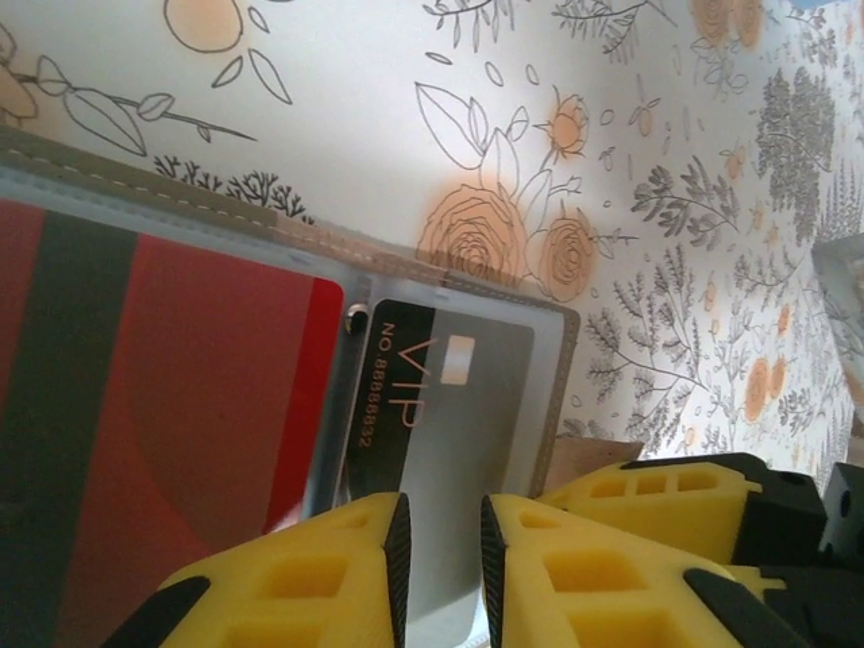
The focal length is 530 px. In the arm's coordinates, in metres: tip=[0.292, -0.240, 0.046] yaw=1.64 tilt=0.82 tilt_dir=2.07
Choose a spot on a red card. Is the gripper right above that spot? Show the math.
Red card: pixel (177, 420)
Where the gripper would land: (381, 485)
Error right in the image: about -0.038 m
Error up in the image: about 0.022 m
Image right, in the arm's axes = (cos(yaw), sin(yaw)) = (cos(1.64), sin(1.64)) = (-0.069, 0.998)
Image up, in the arm's axes = (-sin(yaw), cos(yaw)) = (-0.998, -0.069)
Move = error right * image right + error up * image up = -0.038 * (-0.069, 0.998) + 0.022 * (-0.998, -0.069) = (-0.019, -0.039) m
Goal = tip + move = (0.292, -0.240) + (-0.019, -0.039) = (0.273, -0.279) m
Distance to move = sqrt((-0.019)^2 + (-0.039)^2) = 0.043 m
Lined up (within 0.02 m)? 0.043 >= 0.02, so no
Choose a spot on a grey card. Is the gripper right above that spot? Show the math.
Grey card: pixel (452, 407)
Where the gripper would land: (381, 485)
Error right in the image: about 0.020 m
Error up in the image: about 0.012 m
Image right, in the arm's axes = (cos(yaw), sin(yaw)) = (cos(1.64), sin(1.64)) = (-0.069, 0.998)
Image up, in the arm's axes = (-sin(yaw), cos(yaw)) = (-0.998, -0.069)
Move = error right * image right + error up * image up = 0.020 * (-0.069, 0.998) + 0.012 * (-0.998, -0.069) = (-0.013, 0.019) m
Goal = tip + move = (0.292, -0.240) + (-0.013, 0.019) = (0.279, -0.221) m
Distance to move = sqrt((-0.013)^2 + 0.019^2) = 0.023 m
Lined up (within 0.02 m)? 0.023 >= 0.02, so no
